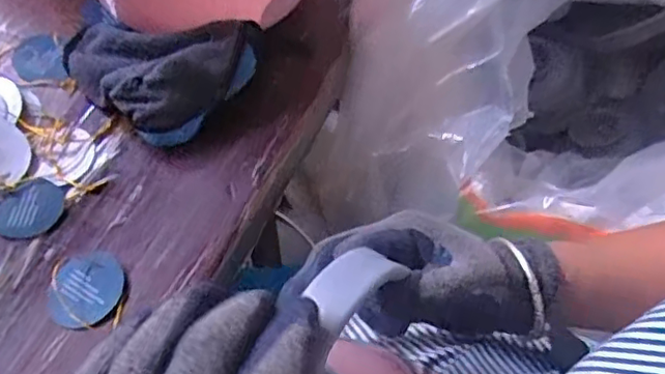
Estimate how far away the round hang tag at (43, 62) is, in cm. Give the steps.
Edge pixels: (10, 58), (64, 58)
Physical size ≈ 4.4 cm
Size in pixels = 64 − 10 = 54 px
Focal length ≈ 630 px
Depth = focal length × physical size ÷ size in pixels = 630 × 4.4 ÷ 54 = 51.3 cm
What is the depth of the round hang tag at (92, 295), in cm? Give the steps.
Edge pixels: (47, 290), (127, 290)
Physical size ≈ 5.5 cm
Size in pixels = 127 − 47 = 80 px
Depth = focal length × physical size ÷ size in pixels = 630 × 5.5 ÷ 80 = 43.3 cm
